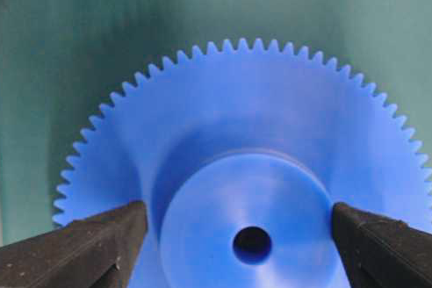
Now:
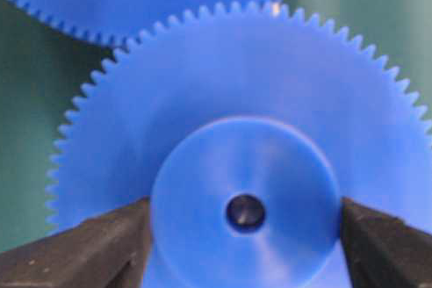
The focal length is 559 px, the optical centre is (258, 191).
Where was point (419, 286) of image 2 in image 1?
on the gripper
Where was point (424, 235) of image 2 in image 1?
on the gripper
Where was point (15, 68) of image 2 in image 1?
out of view
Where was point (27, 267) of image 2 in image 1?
on the gripper
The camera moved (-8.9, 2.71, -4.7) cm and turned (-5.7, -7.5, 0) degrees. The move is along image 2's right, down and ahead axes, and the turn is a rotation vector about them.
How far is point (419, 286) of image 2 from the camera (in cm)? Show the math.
In image 1: it moves with the camera, so can't triangulate
Depth by eye ≈ 10.1 cm
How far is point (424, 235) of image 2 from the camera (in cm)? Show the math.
In image 1: it moves with the camera, so can't triangulate
Depth by eye ≈ 12.5 cm
